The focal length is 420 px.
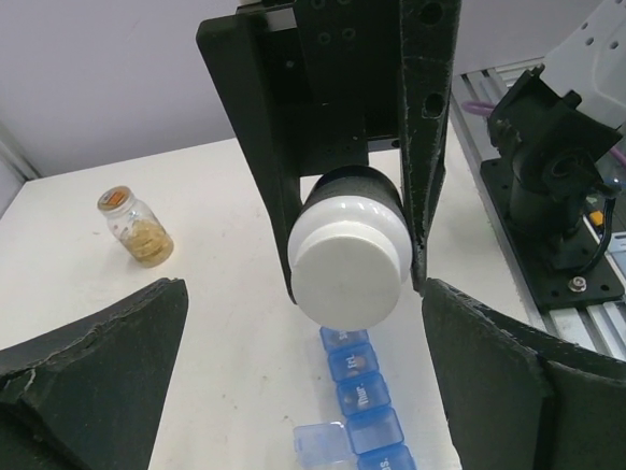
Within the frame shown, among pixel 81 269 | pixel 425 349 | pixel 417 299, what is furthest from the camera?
pixel 81 269

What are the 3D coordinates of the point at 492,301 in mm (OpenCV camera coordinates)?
(161, 60, 382)

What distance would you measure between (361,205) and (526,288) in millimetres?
295

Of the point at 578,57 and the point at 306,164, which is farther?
the point at 578,57

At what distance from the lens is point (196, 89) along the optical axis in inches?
25.38

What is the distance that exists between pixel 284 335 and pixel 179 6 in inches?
18.03

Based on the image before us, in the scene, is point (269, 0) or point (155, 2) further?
point (155, 2)

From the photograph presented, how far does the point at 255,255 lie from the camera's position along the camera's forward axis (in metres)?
0.481

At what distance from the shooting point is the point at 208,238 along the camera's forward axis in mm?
518

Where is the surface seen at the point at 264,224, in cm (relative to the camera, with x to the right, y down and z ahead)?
(-6.0, -1.3, 51.3)

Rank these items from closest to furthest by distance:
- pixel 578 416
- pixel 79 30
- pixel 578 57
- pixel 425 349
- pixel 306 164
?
pixel 578 416 → pixel 306 164 → pixel 578 57 → pixel 425 349 → pixel 79 30

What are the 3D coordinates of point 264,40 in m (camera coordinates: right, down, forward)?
(-0.021, -0.083, 0.180)

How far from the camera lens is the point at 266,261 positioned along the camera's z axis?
18.58 inches

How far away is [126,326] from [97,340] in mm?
12

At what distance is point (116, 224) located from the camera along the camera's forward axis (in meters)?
0.459

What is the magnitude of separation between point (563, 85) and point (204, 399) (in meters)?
0.390

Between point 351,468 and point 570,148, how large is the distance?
29.2 centimetres

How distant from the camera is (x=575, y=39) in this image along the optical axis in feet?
1.026

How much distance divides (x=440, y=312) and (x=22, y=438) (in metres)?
0.108

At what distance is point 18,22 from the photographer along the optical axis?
56.7 centimetres

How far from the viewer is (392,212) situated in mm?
163

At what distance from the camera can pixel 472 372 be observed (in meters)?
0.105

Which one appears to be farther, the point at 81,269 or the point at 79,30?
the point at 79,30
